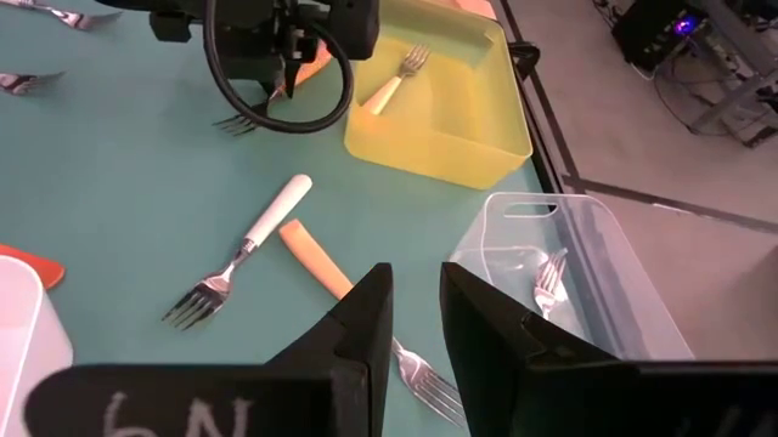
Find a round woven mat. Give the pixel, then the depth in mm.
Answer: Not in this picture.
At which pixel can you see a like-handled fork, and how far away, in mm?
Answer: (395,78), 474 mm
